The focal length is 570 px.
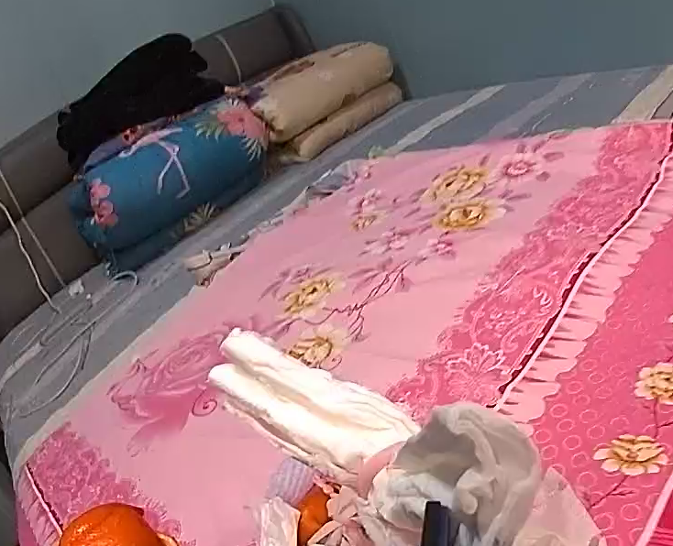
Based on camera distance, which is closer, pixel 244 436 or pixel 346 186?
pixel 244 436

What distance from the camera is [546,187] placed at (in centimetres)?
83.8

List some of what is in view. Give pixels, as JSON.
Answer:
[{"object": "crumpled white tissue", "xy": [469, 467]}]

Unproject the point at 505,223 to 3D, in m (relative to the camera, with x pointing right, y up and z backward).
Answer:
(0.240, 0.074, -0.787)

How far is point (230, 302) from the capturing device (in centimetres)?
103.0

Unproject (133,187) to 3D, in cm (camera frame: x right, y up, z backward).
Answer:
(-59.4, 26.1, -155.5)

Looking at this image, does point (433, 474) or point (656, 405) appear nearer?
point (433, 474)

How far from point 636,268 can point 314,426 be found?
0.515 meters

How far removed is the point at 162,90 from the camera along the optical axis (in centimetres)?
171.3

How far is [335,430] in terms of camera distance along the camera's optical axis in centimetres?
15.5

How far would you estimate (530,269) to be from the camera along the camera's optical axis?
2.065ft

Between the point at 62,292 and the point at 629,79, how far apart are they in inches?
76.70

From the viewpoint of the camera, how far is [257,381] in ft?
0.554

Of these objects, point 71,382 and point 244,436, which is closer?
point 244,436

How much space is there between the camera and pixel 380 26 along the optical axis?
217.3 centimetres

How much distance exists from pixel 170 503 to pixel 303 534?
248 millimetres

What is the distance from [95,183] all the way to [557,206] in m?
1.295

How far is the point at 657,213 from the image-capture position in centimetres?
63.2
